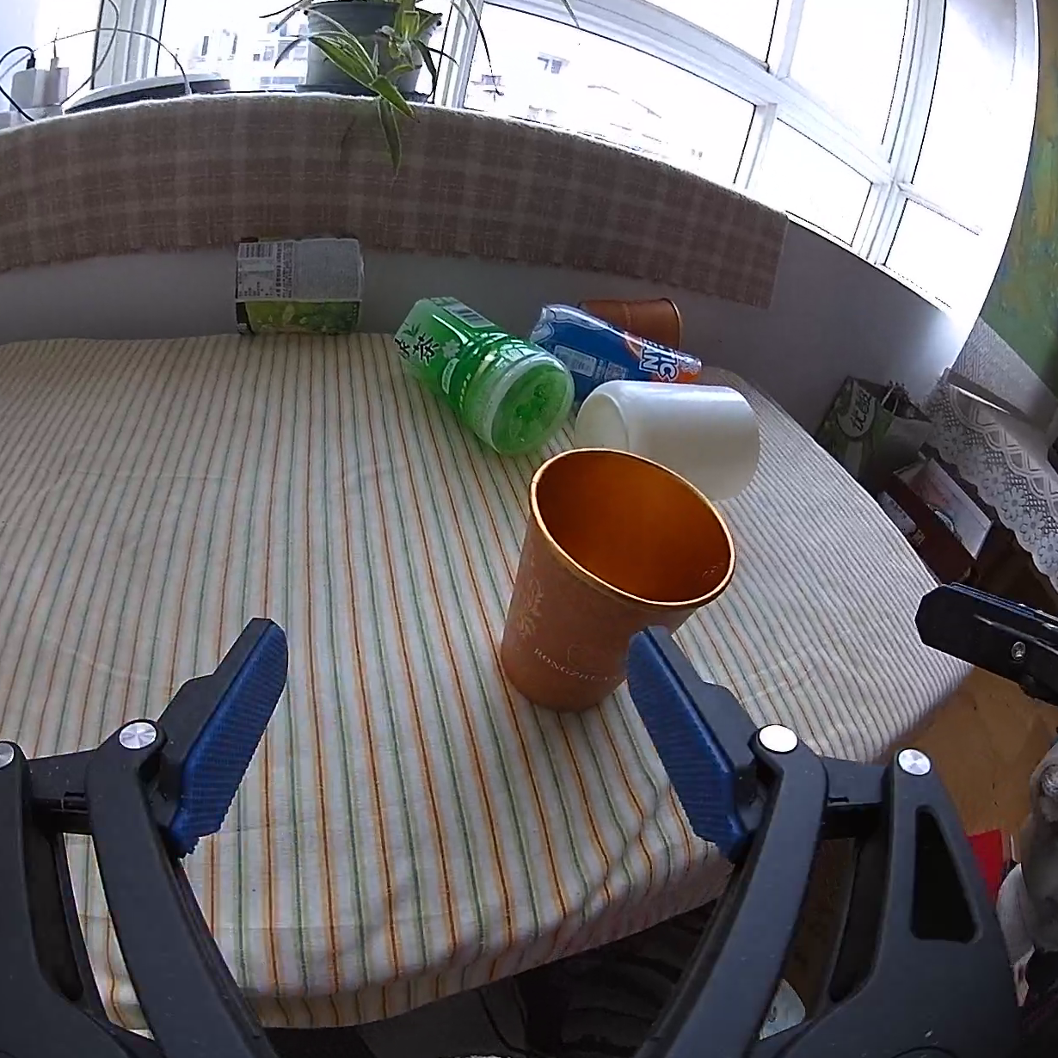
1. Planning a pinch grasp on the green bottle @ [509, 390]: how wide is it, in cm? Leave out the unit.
5.5
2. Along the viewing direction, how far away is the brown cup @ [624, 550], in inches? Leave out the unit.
8.0
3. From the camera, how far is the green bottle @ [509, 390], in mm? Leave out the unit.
282
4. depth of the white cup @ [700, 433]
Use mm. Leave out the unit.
267
